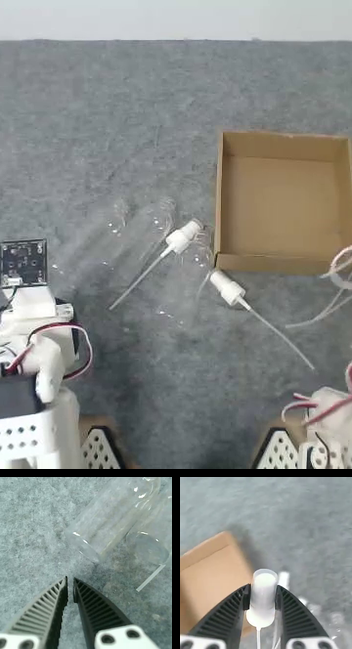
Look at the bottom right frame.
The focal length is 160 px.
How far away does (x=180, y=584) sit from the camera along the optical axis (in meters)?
0.316

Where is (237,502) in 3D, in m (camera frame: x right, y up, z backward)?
(-0.054, 0.114, -0.310)

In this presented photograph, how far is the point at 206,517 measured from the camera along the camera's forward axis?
320 millimetres

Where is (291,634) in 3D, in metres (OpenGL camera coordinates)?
(0.013, -0.036, -0.082)

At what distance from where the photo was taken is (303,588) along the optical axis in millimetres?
270

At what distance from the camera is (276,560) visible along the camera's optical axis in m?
0.283

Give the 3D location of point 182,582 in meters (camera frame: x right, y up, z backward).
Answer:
(-0.161, -0.037, -0.316)

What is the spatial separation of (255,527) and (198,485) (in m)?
0.152

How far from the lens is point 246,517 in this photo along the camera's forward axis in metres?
0.304

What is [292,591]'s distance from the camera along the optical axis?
273 millimetres

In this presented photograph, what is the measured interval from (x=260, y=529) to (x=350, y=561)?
0.532 feet

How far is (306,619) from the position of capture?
9.3 cm

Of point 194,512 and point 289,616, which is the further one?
point 194,512

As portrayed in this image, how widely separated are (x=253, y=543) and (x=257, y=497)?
0.086 metres

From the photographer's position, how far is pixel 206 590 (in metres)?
0.305

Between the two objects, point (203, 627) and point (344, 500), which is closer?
point (203, 627)

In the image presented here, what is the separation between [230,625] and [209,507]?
28.7 centimetres

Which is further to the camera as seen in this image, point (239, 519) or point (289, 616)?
point (239, 519)

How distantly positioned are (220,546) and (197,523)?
0.248 feet

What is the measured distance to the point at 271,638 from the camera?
27.3cm

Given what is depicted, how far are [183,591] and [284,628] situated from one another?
28.3cm
